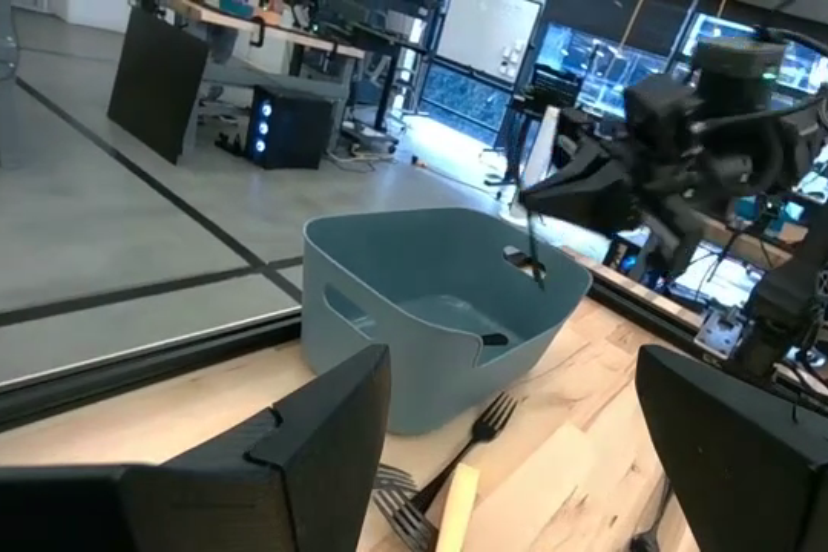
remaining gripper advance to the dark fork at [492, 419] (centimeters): 28
